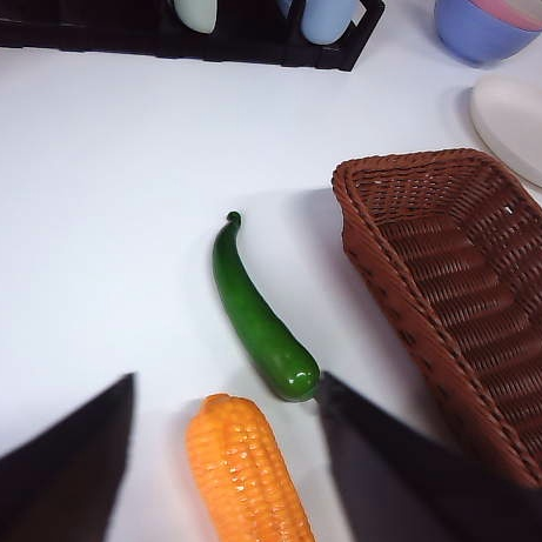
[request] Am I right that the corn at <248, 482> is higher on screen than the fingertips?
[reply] no
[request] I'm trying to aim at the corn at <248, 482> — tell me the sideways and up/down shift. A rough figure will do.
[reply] 1 centimetre to the right; 11 centimetres down
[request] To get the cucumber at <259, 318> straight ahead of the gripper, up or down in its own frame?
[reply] down
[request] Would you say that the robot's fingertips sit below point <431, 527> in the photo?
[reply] no
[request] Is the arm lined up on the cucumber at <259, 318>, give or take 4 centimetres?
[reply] no
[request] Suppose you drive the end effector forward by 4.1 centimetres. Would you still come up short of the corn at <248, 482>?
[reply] yes
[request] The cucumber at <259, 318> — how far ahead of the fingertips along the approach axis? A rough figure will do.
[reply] 21 centimetres
